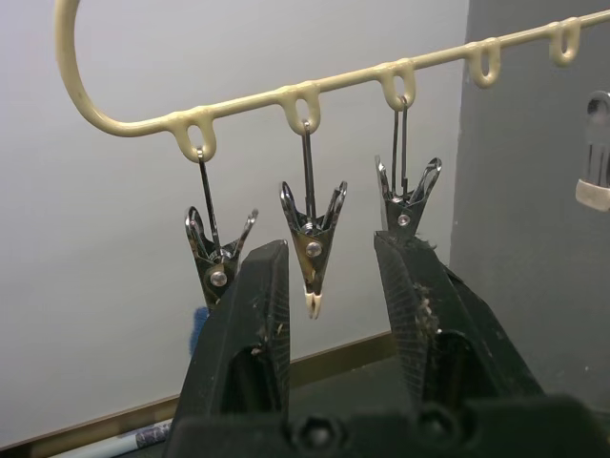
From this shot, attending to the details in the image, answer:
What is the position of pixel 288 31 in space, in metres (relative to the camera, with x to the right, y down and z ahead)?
(-0.038, -0.361, 0.681)

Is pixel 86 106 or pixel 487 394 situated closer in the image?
pixel 487 394

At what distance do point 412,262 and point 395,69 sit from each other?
127 millimetres

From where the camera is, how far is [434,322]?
67 mm

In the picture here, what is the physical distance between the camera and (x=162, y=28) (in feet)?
2.059

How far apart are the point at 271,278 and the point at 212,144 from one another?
84mm

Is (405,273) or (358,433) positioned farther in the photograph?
(405,273)

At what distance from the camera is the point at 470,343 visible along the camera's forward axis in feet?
0.211

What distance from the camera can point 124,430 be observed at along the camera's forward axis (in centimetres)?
93.5

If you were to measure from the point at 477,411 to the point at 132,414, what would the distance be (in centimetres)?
108.0

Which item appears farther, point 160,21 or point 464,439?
point 160,21

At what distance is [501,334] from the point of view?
6.8 centimetres

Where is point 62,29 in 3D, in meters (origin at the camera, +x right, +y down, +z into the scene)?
(-0.070, -0.057, 0.105)

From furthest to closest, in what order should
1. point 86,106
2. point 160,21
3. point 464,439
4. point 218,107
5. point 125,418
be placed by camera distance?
point 125,418 → point 160,21 → point 218,107 → point 86,106 → point 464,439

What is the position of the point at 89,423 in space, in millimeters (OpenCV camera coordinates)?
(-543, 476, 911)

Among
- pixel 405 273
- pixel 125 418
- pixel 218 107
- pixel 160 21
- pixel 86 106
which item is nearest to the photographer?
pixel 405 273

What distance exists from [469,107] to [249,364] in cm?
85.4

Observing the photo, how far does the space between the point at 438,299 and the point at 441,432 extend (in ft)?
0.082

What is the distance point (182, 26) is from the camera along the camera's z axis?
63.4 centimetres

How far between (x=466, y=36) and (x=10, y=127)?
0.870 metres

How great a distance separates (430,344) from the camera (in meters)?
0.066

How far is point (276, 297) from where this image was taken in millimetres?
79

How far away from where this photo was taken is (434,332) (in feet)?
0.218
